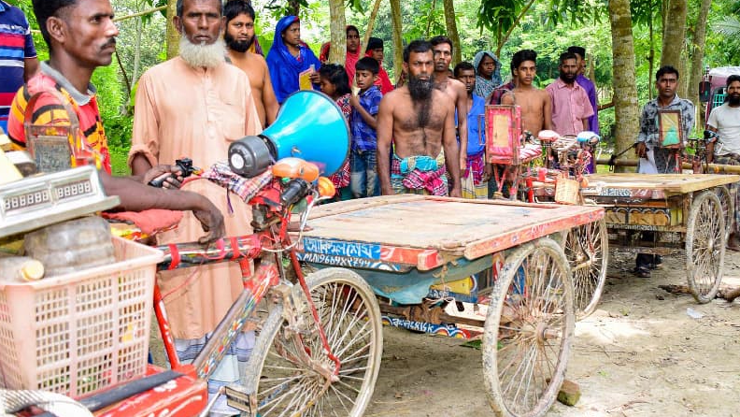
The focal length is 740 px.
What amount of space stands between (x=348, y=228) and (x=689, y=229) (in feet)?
11.1

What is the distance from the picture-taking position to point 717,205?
6.13 metres

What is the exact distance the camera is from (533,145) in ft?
19.3

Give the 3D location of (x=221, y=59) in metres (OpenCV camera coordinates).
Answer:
(-0.68, -0.68, 3.43)

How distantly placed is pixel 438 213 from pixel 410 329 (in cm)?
72

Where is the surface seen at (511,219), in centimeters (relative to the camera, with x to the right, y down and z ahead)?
(72, 5, 375)

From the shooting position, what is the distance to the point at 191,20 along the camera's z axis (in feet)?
11.2

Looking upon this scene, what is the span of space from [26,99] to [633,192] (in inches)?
165

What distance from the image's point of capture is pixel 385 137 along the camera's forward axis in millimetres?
5610

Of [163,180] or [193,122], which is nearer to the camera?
[163,180]

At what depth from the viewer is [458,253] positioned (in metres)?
3.00

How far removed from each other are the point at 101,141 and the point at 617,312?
4343 millimetres

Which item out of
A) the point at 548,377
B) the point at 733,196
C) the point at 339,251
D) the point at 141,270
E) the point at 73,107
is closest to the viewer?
the point at 141,270

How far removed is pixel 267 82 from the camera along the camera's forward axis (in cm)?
466

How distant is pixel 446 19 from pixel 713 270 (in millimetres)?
4656

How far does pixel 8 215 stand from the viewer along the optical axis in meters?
1.68

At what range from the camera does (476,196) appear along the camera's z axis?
7184 millimetres

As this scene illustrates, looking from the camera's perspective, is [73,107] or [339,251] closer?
[73,107]

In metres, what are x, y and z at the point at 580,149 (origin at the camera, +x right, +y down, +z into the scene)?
(1.64, -0.46, 5.66)

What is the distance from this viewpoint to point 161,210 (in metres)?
2.59

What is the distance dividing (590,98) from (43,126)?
699cm

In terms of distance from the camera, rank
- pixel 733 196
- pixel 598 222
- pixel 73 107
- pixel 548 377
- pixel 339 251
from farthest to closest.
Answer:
1. pixel 733 196
2. pixel 598 222
3. pixel 548 377
4. pixel 339 251
5. pixel 73 107

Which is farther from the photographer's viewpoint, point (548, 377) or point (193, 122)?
point (548, 377)
